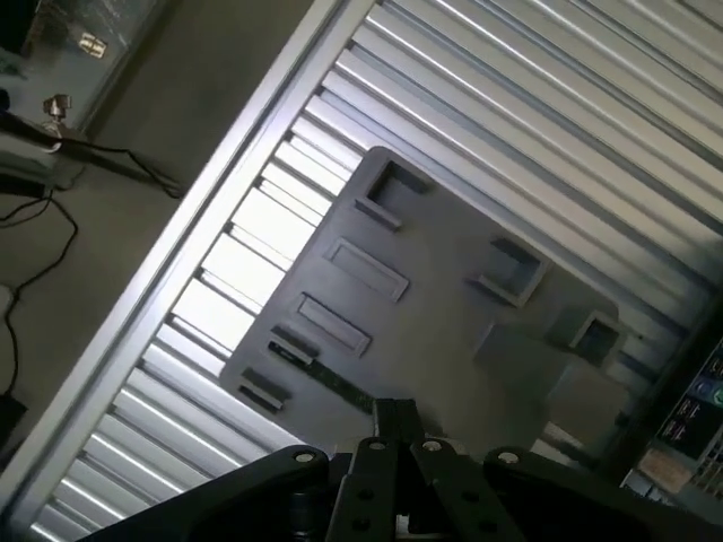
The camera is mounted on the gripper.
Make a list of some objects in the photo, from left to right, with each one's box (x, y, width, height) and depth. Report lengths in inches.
- black electronic device: [84, 400, 639, 142], 3.5 in
- gray plastic tray: [220, 148, 402, 306], 12.1 in
- black electronic device: [657, 342, 66, 120], 11.3 in

